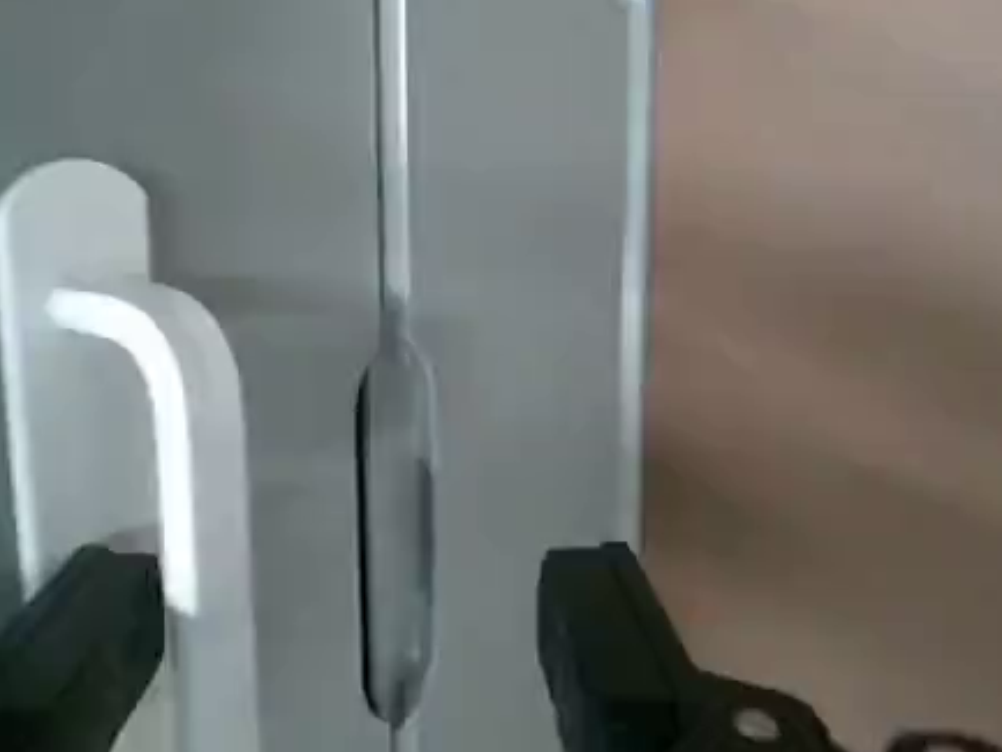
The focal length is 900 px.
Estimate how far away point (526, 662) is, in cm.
30.6
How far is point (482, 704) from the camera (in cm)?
28.5
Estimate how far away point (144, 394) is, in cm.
16.1
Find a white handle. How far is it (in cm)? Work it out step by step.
Pixel: (119, 463)
Edge pixels: (16, 507), (246, 487)
Apparent size = √((246 − 16)² + (507 − 487)²) = 231 px
Actual size ≈ 3.9 cm
Distance = focal length × actual size ÷ apparent size = 900 × 3.9 ÷ 231 = 15.2 cm
